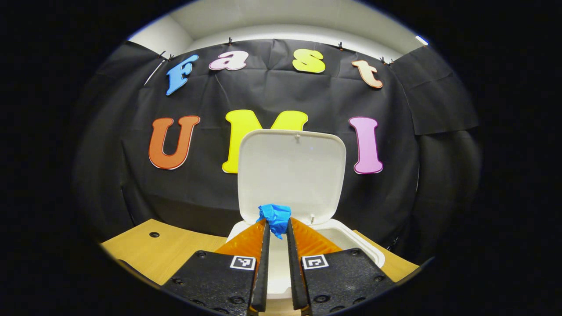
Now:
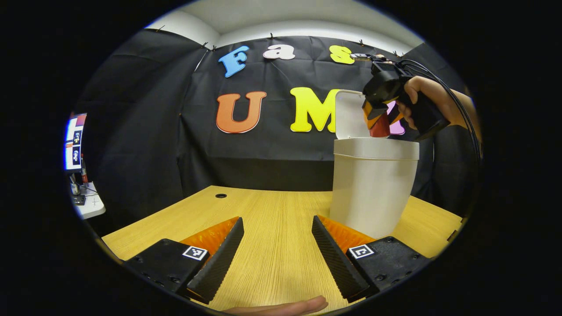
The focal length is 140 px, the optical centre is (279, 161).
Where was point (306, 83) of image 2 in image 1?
[249, 103]
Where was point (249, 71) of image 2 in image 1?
[189, 88]
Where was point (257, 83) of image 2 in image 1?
[194, 103]
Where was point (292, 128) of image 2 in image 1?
[224, 168]
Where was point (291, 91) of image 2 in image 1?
[227, 116]
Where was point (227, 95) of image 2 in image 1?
[161, 120]
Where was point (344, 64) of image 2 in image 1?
[310, 74]
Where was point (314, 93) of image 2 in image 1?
[257, 118]
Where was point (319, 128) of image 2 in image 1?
hidden
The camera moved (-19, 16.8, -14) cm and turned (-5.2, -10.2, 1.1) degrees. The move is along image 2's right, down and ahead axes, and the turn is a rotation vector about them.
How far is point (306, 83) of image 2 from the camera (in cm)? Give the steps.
In image 1: (249, 103)
Lens distortion: too large to triangulate
Depth ≈ 68.8 cm
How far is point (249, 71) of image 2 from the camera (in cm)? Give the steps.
In image 1: (189, 88)
Lens distortion: too large to triangulate
Depth ≈ 70.3 cm
